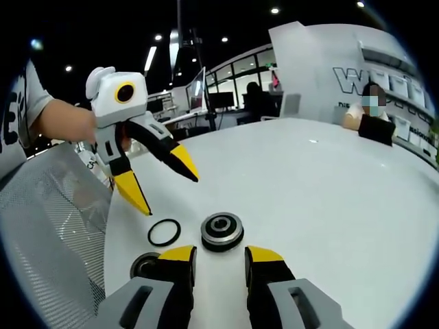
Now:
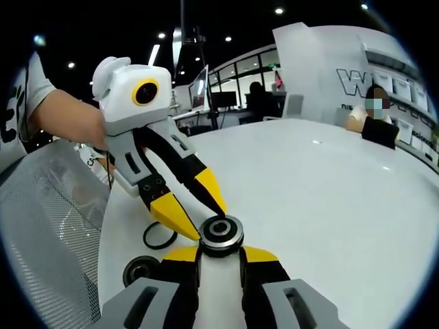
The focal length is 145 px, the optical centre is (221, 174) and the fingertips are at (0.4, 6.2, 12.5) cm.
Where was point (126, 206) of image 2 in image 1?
[129, 208]
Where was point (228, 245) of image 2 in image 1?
[228, 240]
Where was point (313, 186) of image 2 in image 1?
[310, 184]
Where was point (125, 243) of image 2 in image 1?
[130, 242]
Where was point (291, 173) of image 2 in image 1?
[288, 171]
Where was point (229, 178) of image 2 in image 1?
[228, 178]
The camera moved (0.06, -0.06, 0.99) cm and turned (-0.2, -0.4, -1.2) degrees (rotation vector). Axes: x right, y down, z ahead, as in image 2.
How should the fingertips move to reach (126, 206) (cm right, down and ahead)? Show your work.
Match in image 1: (129, 208)
Lens distortion: too large to triangulate
Depth by eye ≈ 20.6 cm
Right of the camera ≈ -16.1 cm
Down from the camera ≈ 5.4 cm
From the fingertips = (right, down, depth) − fingertips = (-16.1, 5.4, 20.6) − (0.4, 6.2, 12.5) = (-16.5, -0.8, 8.1) cm
If I closed now, would that point be between the fingertips? no
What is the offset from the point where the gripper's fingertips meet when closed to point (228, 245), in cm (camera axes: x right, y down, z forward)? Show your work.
Match in image 1: (228, 240)
Lens distortion: small
With the camera's turn undone = (228, 240) rotated by (0.2, 0.4, 1.2) degrees = (228, 240)
Parallax in y = 240 − 245 = -5 px, too small to triangulate
Depth by eye ≈ 11.2 cm
Right of the camera ≈ 0.6 cm
Down from the camera ≈ 5.9 cm
From the fingertips = (right, down, depth) − fingertips = (0.6, 5.9, 11.2) − (0.4, 6.2, 12.5) = (0.2, -0.3, -1.3) cm
If I closed now, would that point be between the fingertips? yes
